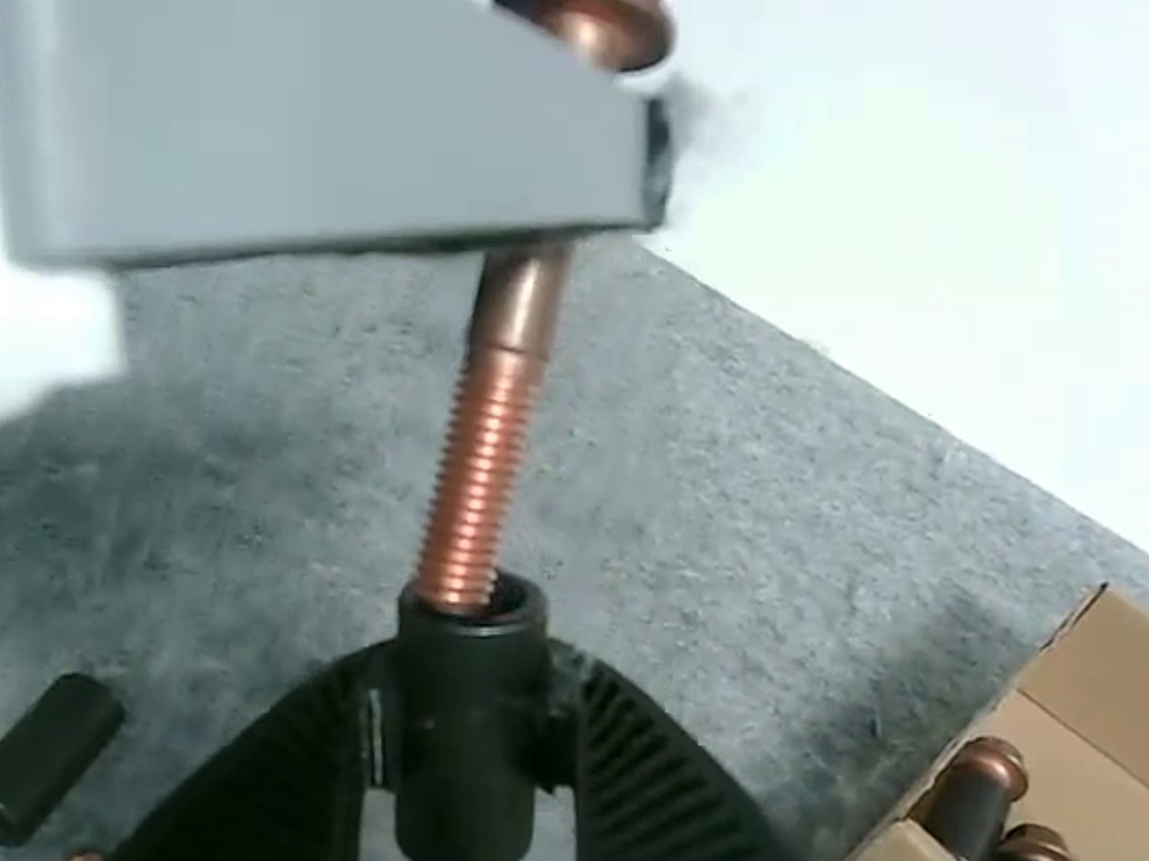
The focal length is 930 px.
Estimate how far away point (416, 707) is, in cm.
11.8
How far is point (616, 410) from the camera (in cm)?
37.9
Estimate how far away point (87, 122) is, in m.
0.065
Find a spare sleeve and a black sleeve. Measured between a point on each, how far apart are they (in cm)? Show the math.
Spare sleeve: at (36, 754), depth: about 19.1 cm
Black sleeve: at (464, 759), depth: about 11.8 cm
Offset in the image plane: about 9.5 cm
Depth offset = 19.1 - 11.8 = 7.3 cm
Total distance = sqrt(offset in the image plane^2 + depth offset^2) = sqrt(9.5^2 + 7.3^2) = 12.0 cm
